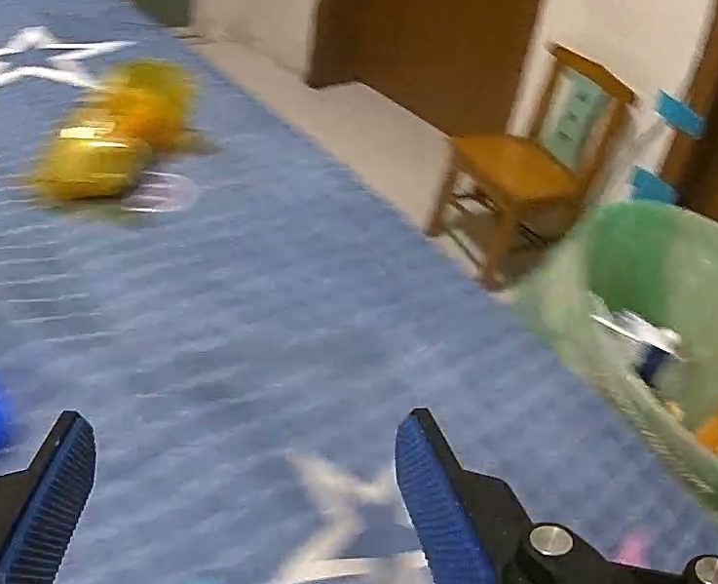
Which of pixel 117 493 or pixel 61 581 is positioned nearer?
pixel 61 581

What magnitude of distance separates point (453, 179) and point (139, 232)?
46.99 inches

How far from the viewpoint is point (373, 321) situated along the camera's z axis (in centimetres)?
23.3

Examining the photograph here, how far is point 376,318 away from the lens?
23.5 centimetres

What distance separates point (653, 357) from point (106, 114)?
0.970ft

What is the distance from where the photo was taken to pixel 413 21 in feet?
6.098

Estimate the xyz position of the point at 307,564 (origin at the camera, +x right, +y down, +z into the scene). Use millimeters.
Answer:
(-12, 76, 155)

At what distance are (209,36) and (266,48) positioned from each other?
309 millimetres

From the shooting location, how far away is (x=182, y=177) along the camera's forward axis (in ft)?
0.919

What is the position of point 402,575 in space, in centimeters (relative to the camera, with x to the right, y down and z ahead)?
(1.5, 8.1, 15.8)

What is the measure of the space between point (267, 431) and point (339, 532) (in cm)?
4.1

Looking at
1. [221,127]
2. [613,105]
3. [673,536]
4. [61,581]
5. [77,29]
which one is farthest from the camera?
[613,105]

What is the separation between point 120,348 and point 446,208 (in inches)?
50.97

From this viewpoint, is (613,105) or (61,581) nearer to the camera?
(61,581)

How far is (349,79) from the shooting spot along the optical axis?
214.6 cm

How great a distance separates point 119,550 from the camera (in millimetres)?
144

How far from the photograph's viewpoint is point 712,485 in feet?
0.701

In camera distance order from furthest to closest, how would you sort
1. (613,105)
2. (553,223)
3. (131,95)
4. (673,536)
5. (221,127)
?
(553,223) > (613,105) > (221,127) > (131,95) > (673,536)

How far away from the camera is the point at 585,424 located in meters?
0.216

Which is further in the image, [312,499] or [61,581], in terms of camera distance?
[312,499]

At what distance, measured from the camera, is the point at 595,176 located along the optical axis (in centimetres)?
127.0

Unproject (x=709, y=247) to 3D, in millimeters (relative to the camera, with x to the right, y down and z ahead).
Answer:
(250, -28, 369)

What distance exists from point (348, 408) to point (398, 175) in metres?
1.558
